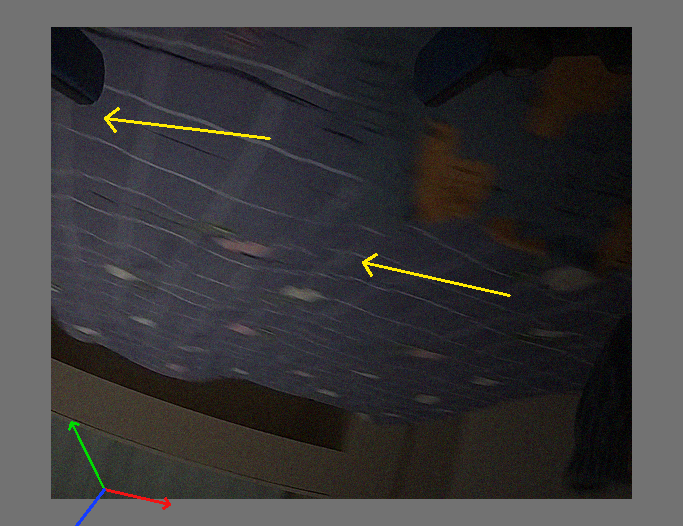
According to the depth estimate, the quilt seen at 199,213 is 368 mm from the camera.
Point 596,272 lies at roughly 322 mm from the camera.
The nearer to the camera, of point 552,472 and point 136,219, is point 136,219.
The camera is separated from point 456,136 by 233 mm.
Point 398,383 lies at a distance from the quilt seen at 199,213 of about 631 mm.
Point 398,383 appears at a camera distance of 896 mm.
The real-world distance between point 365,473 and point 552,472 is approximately 735 mm.
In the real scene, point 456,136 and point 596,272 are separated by 173 mm, point to point.
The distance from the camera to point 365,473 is 1828 mm.
